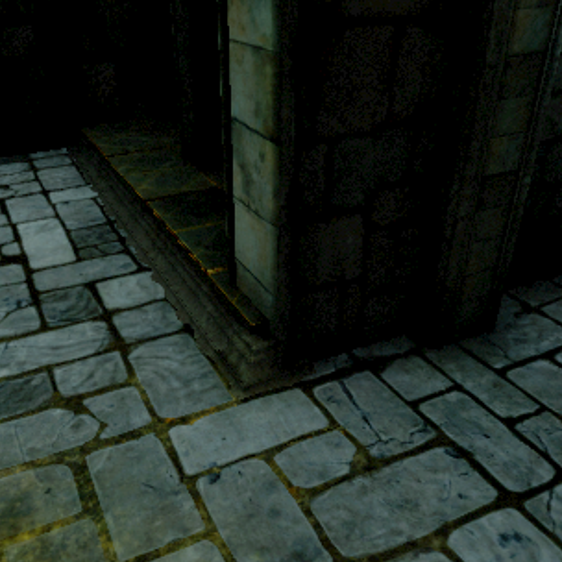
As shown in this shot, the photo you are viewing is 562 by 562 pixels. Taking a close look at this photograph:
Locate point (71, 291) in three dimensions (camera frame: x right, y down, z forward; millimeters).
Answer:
(-1751, 94, 4759)

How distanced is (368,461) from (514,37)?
7.76 ft

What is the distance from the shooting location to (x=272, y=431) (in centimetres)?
339

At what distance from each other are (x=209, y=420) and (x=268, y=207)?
1.31m

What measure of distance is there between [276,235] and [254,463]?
1.31 metres

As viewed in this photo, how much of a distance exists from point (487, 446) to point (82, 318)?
9.61 ft

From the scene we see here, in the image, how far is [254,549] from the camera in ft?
8.84

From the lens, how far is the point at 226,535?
2.77m

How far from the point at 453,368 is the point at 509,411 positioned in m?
0.46

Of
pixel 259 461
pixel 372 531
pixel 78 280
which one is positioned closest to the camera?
pixel 372 531

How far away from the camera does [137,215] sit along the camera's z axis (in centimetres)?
582

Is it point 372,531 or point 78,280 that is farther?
point 78,280

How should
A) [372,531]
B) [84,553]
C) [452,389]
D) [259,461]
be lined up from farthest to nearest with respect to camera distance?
1. [452,389]
2. [259,461]
3. [372,531]
4. [84,553]

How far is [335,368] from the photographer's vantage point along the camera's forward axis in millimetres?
3910

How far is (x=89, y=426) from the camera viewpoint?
3383 mm

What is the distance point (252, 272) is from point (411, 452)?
5.00 feet

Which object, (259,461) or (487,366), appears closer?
(259,461)

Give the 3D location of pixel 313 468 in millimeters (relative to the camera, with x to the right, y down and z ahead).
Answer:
(159, 1013, 3151)

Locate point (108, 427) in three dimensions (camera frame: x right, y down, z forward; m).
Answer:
(-1.03, 0.87, 3.38)

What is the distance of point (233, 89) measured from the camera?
11.8ft

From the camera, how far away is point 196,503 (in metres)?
2.92

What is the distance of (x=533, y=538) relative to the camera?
2.81 meters
